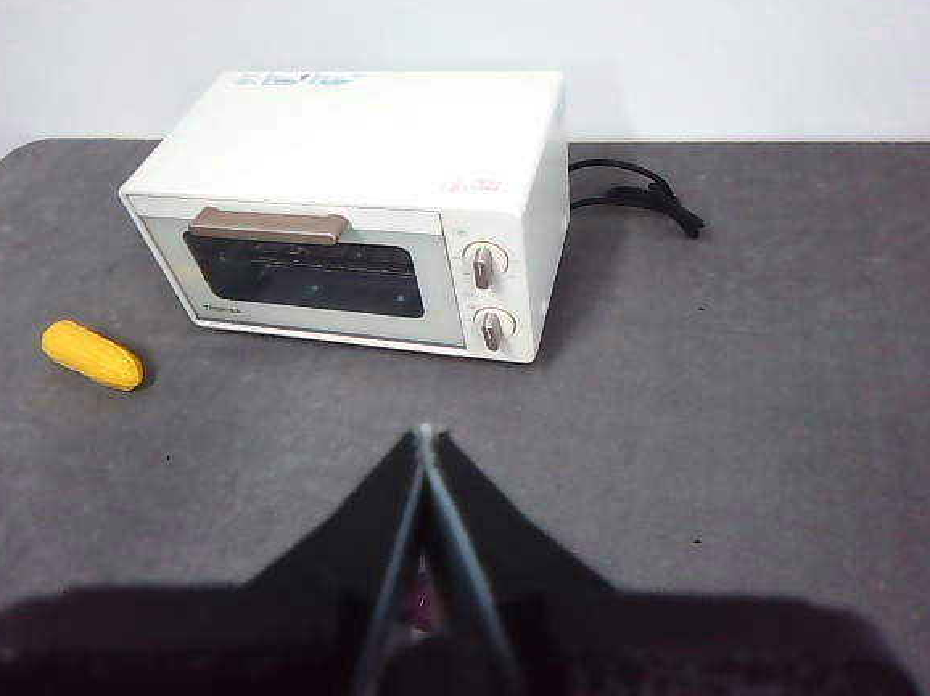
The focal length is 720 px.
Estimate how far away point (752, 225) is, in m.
0.777
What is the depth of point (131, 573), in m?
0.604
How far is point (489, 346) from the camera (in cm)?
63.1
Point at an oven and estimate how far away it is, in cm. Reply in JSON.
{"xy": [356, 214], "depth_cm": 57.9}
